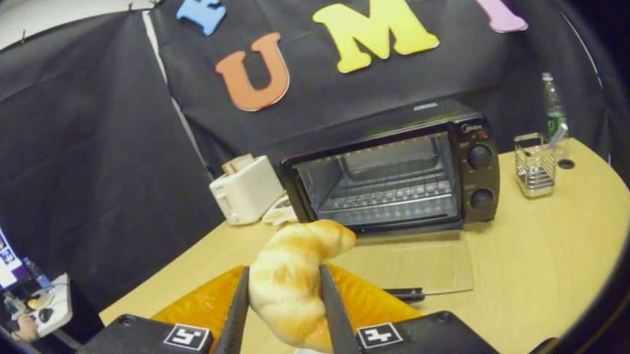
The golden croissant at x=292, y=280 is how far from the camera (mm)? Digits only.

113

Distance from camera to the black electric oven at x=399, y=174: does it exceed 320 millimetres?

Yes

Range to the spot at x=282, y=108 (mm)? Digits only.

826

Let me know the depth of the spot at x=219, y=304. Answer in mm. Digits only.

90

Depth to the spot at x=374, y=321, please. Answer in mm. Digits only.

78

